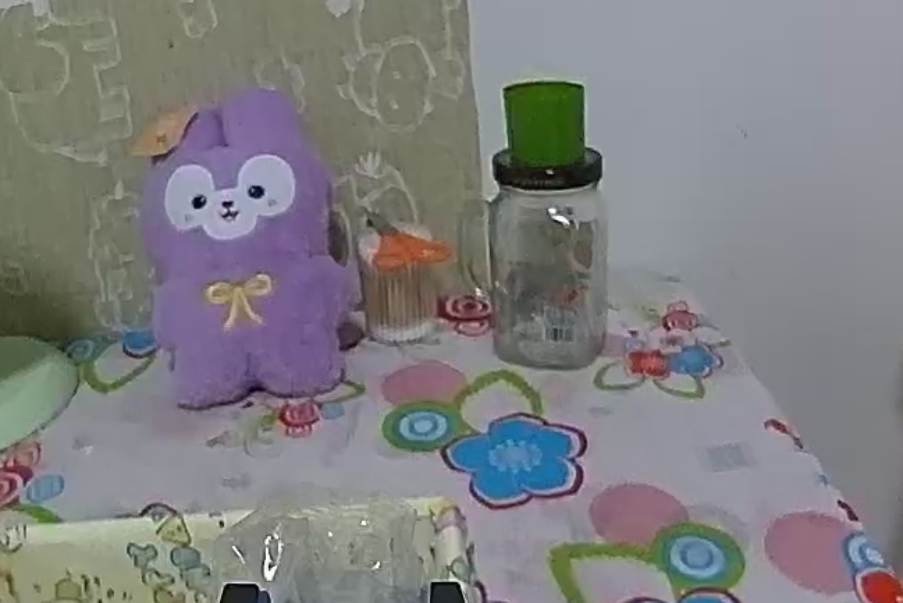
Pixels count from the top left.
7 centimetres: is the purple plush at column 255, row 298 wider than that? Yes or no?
Yes.

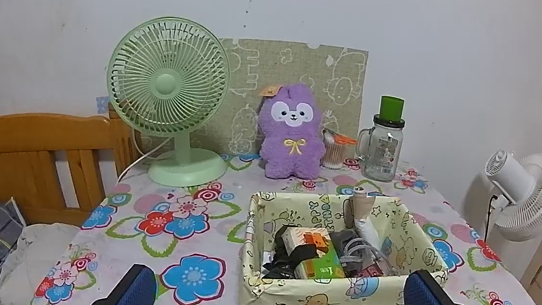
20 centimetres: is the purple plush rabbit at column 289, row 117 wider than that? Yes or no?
No.

